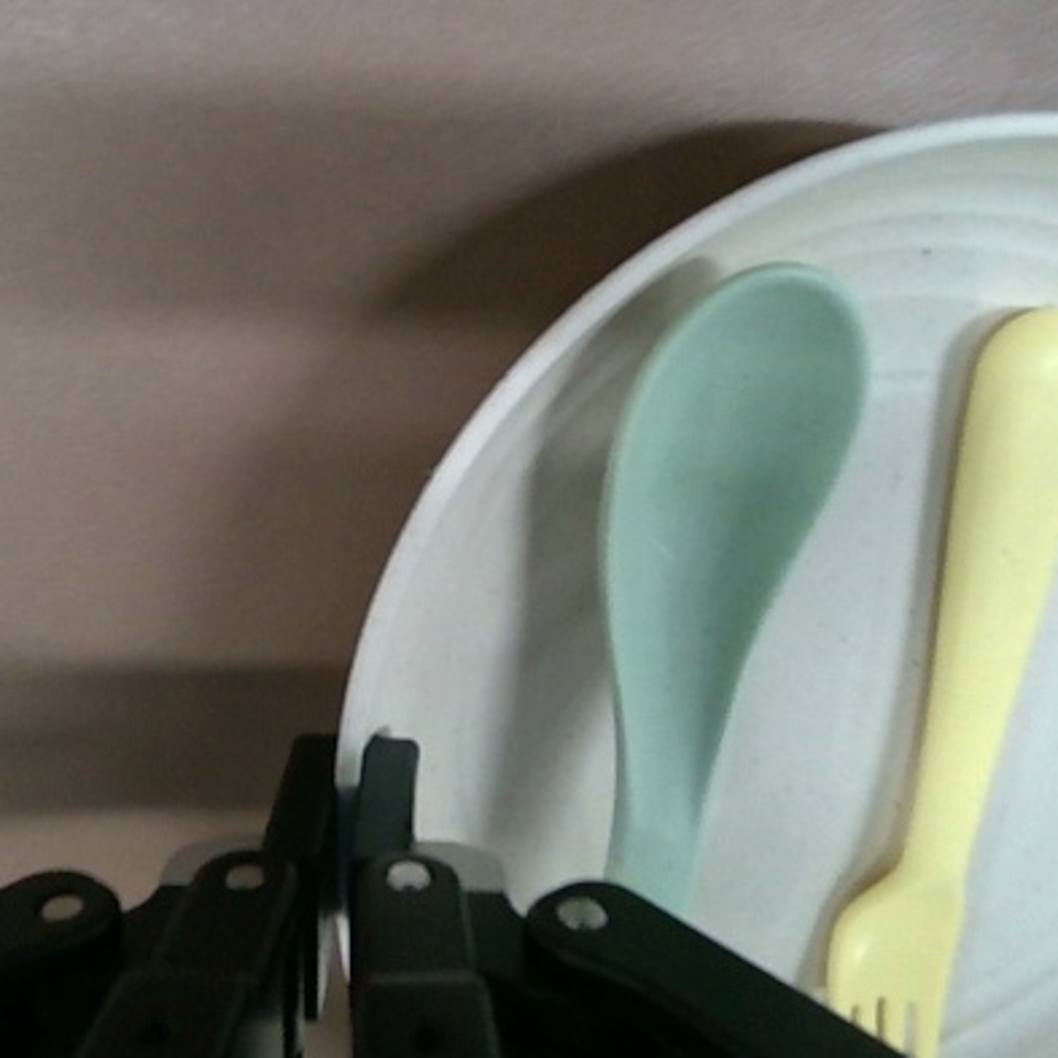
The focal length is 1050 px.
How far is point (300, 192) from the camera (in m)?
0.15
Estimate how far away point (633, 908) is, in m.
0.11
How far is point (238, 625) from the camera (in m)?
0.17
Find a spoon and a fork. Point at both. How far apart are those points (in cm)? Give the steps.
Spoon: pixel (747, 399), depth: about 15.2 cm
Fork: pixel (1035, 399), depth: about 16.8 cm
Offset across the image: about 5.2 cm
Depth offset = 16.8 - 15.2 = 1.6 cm
Distance = sqrt(offset across the image^2 + depth offset^2) = sqrt(5.2^2 + 1.6^2) = 5.4 cm
